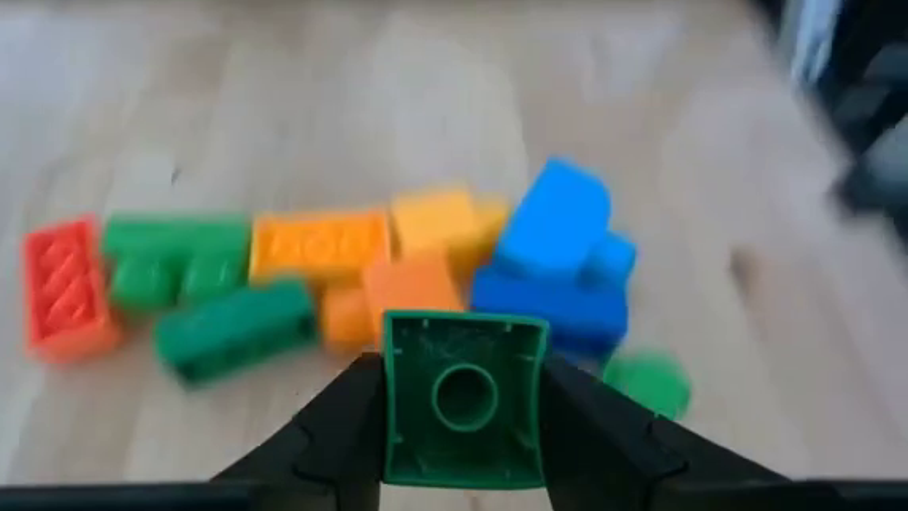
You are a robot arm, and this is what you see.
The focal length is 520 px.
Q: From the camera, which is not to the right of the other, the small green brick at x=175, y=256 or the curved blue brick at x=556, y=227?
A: The small green brick.
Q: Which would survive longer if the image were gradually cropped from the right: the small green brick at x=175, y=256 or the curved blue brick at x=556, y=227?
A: The small green brick.
